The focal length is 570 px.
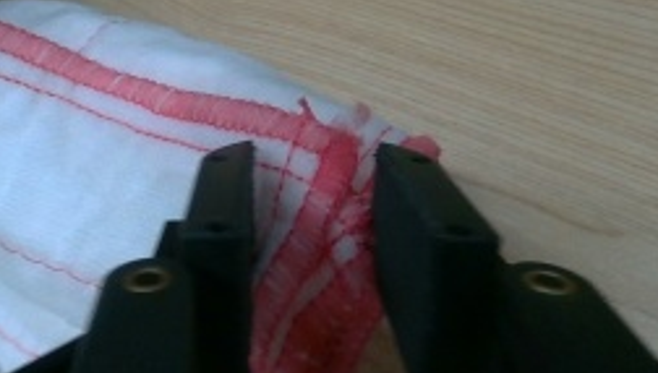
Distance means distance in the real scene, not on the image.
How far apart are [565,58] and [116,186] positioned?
128 millimetres

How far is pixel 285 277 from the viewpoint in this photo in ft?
0.32

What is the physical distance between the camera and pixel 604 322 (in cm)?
6.7

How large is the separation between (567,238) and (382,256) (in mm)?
66

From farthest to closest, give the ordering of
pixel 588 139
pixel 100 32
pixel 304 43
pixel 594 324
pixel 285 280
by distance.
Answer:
pixel 304 43, pixel 588 139, pixel 100 32, pixel 285 280, pixel 594 324

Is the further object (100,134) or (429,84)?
(429,84)

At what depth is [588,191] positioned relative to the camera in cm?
14.6

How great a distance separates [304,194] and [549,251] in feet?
0.23

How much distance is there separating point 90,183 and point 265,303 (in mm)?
40

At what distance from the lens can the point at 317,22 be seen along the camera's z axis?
179mm

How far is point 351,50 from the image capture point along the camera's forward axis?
17.3 cm

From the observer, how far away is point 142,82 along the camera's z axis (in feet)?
0.36

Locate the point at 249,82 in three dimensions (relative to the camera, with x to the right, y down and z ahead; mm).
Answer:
(-16, -21, 113)

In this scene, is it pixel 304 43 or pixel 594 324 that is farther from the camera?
pixel 304 43

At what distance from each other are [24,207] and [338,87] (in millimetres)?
94

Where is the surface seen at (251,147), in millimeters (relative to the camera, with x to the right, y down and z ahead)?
(-13, -7, 96)

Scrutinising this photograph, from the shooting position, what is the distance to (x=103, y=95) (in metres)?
0.11

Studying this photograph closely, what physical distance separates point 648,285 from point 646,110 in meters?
0.05

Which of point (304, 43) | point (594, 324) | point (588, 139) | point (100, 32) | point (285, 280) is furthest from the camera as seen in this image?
point (304, 43)

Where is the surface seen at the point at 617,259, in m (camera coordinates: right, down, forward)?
(0.065, 0.016, 0.138)

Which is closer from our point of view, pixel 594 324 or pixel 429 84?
pixel 594 324

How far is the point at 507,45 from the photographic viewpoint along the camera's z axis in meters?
0.17

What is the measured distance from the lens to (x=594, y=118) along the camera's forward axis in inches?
6.14
